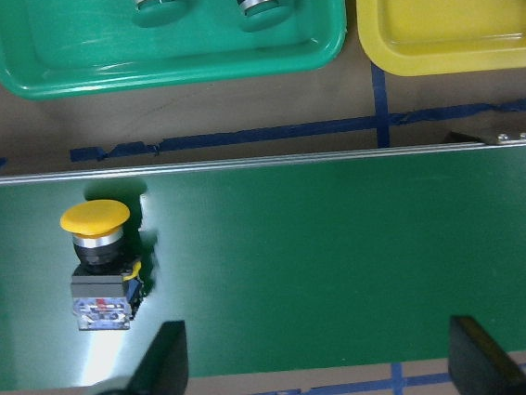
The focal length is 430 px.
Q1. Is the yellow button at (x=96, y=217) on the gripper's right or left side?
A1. Left

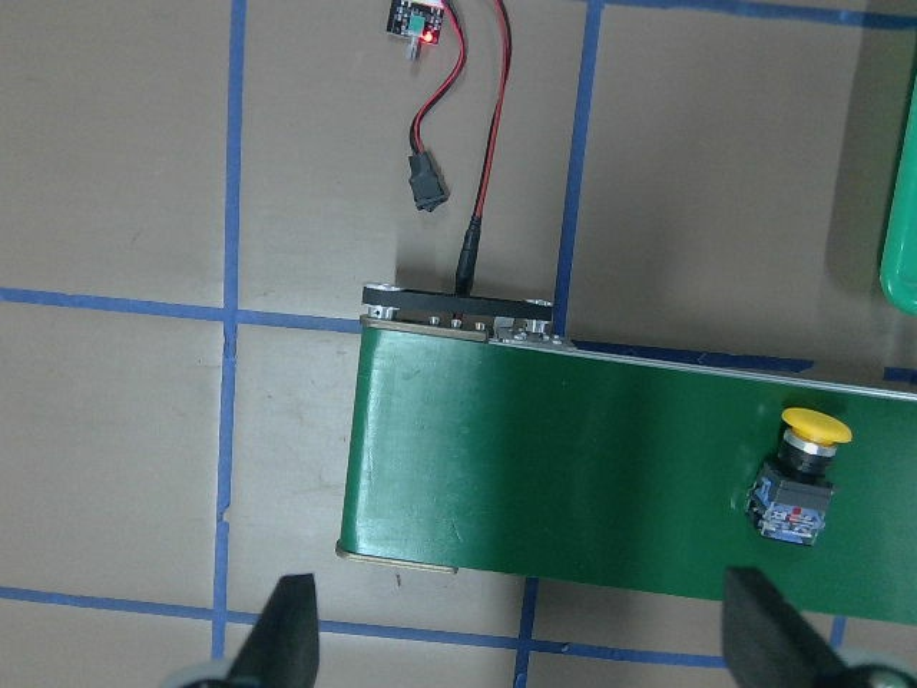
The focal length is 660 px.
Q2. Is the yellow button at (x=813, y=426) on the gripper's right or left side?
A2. Right

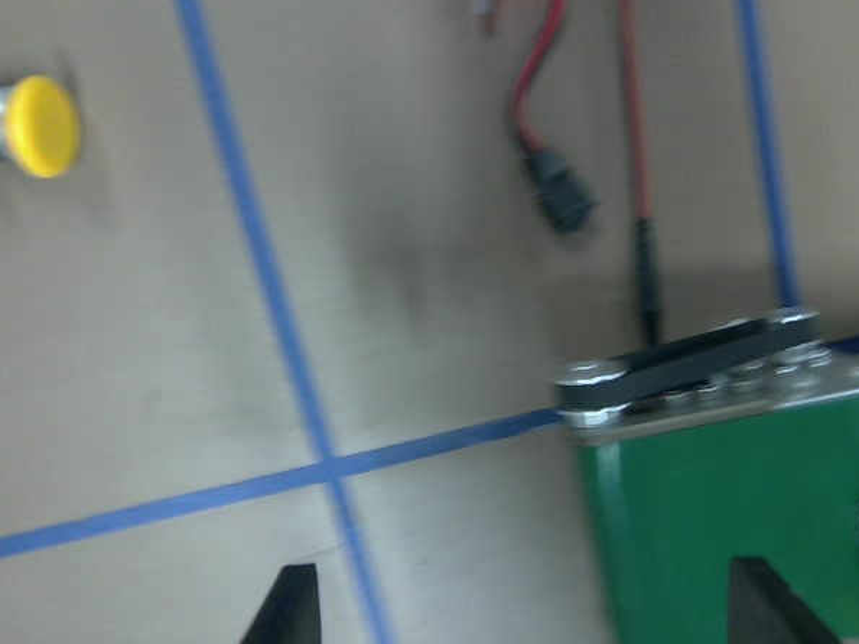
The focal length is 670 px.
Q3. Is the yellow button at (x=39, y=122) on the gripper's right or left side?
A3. Left

